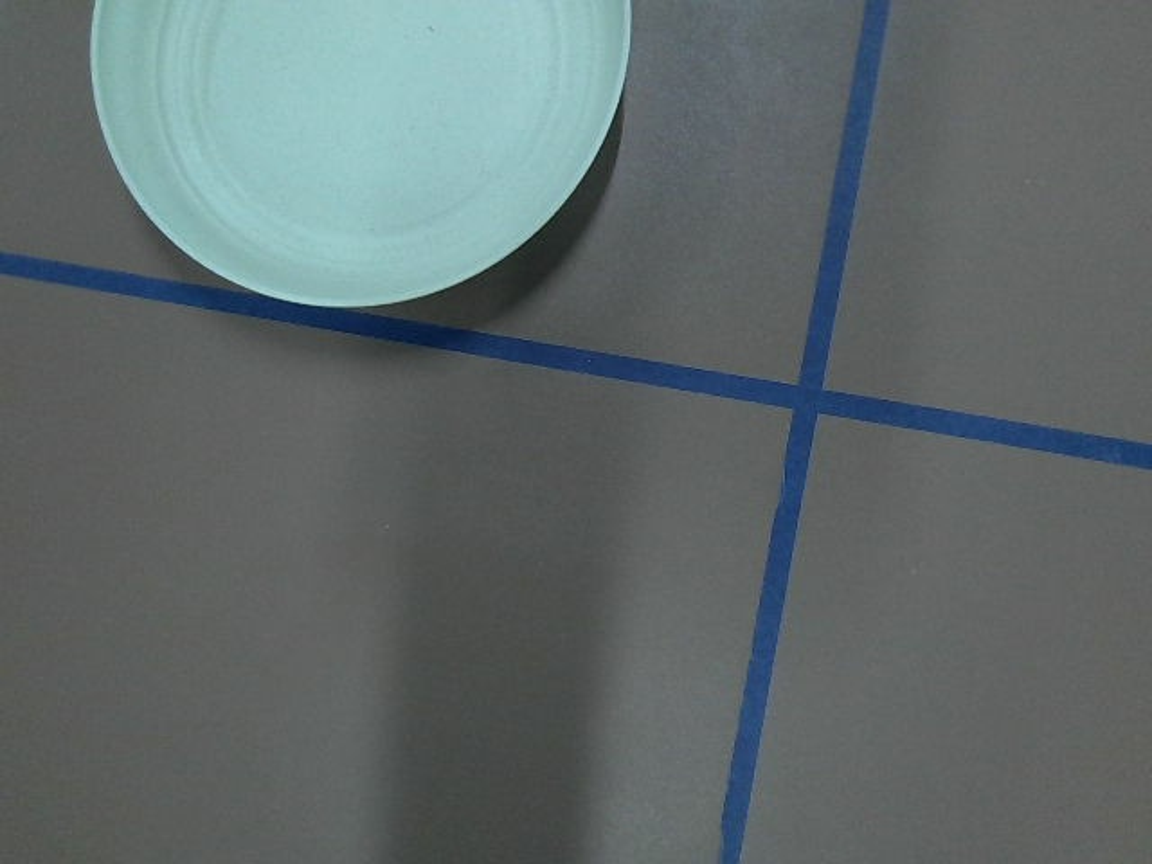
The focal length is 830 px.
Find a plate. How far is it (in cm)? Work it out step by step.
Location: (333, 152)
Edges: (110, 153), (596, 153)
Apparent size = 596 - 110 = 486 px
True size ~ 20.2 cm
Distance = focal length * true size / apparent size = 830 * 20.2 / 486 = 34.5 cm
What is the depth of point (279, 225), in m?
0.36
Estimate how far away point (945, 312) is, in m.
0.34
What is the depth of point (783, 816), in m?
0.34
